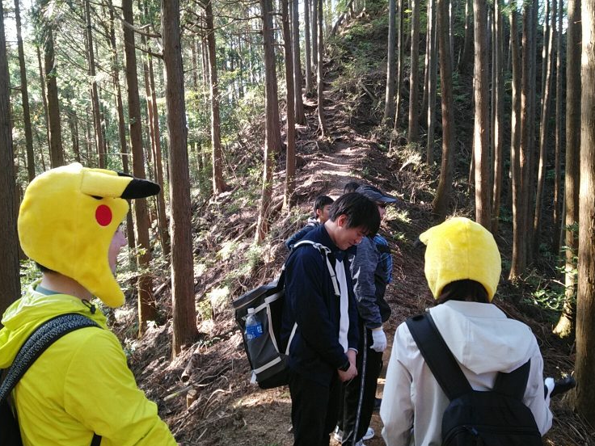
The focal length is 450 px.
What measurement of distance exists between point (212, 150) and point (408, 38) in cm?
1345

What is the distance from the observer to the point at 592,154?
4969mm

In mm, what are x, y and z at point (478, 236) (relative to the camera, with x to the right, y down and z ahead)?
(772, 54, 1950)

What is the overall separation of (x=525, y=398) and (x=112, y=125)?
106 feet

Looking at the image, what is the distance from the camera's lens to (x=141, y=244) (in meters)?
13.2

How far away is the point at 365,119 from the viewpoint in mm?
16777

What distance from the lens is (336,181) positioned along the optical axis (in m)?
11.4

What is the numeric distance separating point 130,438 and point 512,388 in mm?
1336

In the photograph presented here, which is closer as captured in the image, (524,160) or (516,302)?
(516,302)

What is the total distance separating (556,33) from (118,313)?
17759mm

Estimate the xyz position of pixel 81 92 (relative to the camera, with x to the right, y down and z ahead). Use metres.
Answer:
(-10.07, -6.09, 20.73)

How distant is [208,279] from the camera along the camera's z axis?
11970mm

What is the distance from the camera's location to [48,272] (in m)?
1.62

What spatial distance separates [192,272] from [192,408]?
2530 mm

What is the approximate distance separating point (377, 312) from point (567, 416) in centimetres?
344

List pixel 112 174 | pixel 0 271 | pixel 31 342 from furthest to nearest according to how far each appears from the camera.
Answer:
pixel 0 271 → pixel 112 174 → pixel 31 342

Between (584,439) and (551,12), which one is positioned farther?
(551,12)

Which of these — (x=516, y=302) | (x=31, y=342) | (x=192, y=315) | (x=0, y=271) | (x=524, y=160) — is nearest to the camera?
(x=31, y=342)

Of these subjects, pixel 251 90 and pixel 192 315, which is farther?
pixel 251 90

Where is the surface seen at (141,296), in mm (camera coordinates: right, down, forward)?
(-4189, 1974, 12217)

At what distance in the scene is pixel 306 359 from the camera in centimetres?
284

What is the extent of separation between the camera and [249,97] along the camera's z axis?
1911 cm

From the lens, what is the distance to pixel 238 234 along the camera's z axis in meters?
13.2
